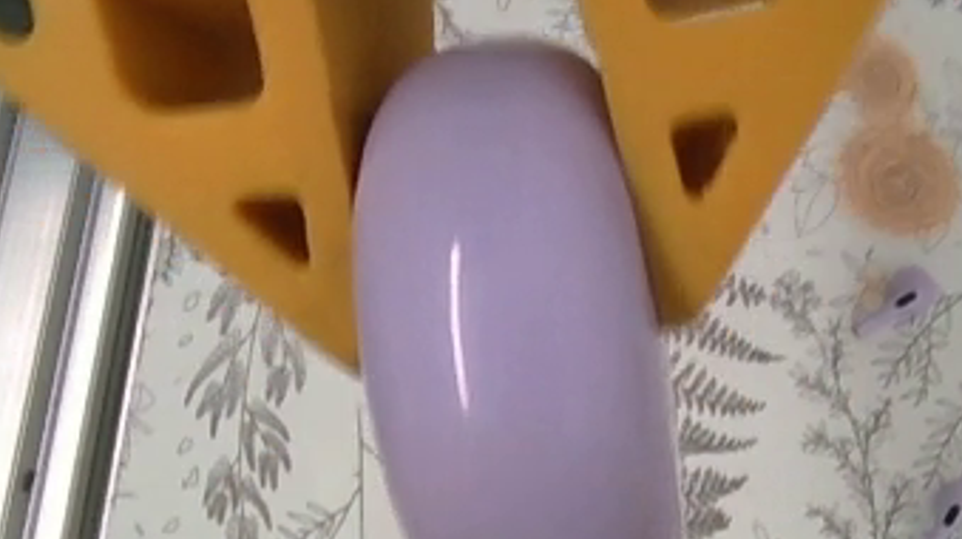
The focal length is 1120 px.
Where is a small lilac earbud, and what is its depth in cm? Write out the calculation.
Location: (909, 299)
Edge pixels: (858, 334), (930, 278)
Size in pixels = sqrt((930 - 858)^2 + (334 - 278)^2) = 91 px
Real size: about 3.3 cm
Distance from the camera = focal length * real size / size in pixels = 1120 * 3.3 / 91 = 40.6 cm
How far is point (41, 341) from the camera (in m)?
0.356
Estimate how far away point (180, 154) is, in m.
0.079
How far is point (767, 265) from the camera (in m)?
0.390
